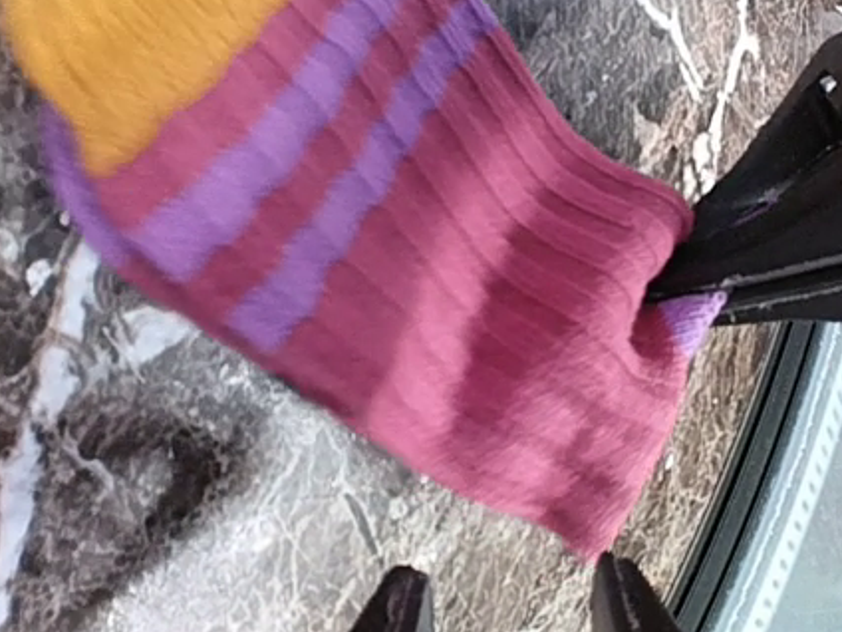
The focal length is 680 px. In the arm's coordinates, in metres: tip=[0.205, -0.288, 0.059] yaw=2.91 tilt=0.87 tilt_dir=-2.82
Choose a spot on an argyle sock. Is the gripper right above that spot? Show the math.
Argyle sock: pixel (304, 138)
Where the gripper would land: (333, 496)
Offset right in the image ≈ -0.009 m
Offset up in the image ≈ 0.068 m
Image right, in the arm's axes = (cos(yaw), sin(yaw)) = (cos(2.91), sin(2.91)) = (-0.973, 0.230)
Image up, in the arm's axes = (-sin(yaw), cos(yaw)) = (-0.230, -0.973)
Move = offset right × image right + offset up × image up = -0.009 × (-0.973, 0.230) + 0.068 × (-0.230, -0.973) = (-0.007, -0.068) m
Target = tip + move = (0.205, -0.288) + (-0.007, -0.068) = (0.198, -0.356) m
Length of the move = √((-0.007)² + (-0.068)²) = 0.068 m
Lined up (within 0.02 m)? 0.068 ≥ 0.02, so no
